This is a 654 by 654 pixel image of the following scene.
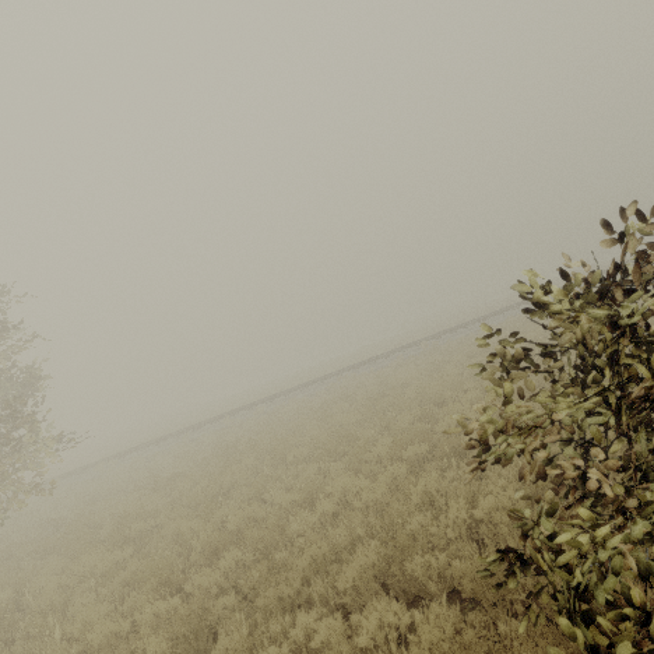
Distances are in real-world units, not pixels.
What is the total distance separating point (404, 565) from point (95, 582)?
6632 millimetres

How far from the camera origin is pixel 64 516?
1730 centimetres

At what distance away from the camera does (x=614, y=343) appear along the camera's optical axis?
2.56m

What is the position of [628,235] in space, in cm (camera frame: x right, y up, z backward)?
(202, 61, -277)

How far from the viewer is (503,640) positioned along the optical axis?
142 inches

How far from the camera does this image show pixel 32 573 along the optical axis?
10662mm

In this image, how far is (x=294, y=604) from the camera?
620 cm

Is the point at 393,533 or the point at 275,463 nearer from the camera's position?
the point at 393,533

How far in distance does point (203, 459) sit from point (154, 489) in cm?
199

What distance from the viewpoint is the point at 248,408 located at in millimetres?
27385

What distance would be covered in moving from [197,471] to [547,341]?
1317 centimetres

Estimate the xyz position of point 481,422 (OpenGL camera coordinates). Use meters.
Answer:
(1.18, -0.72, -3.36)

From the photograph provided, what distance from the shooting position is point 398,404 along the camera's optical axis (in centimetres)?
1367

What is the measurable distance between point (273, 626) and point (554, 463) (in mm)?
3568

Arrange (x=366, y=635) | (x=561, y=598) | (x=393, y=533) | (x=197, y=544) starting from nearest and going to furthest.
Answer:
1. (x=561, y=598)
2. (x=366, y=635)
3. (x=393, y=533)
4. (x=197, y=544)

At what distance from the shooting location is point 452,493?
6.19 m

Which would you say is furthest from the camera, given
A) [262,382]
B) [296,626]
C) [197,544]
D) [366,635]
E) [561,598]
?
[262,382]

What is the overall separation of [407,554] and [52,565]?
9176 mm

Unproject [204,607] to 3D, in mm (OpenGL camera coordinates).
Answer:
(-1617, -3794, -6649)

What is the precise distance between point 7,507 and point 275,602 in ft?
39.3

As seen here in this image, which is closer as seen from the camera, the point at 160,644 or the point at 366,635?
the point at 366,635

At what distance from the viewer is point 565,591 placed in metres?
2.42

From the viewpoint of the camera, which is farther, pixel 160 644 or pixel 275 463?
pixel 275 463
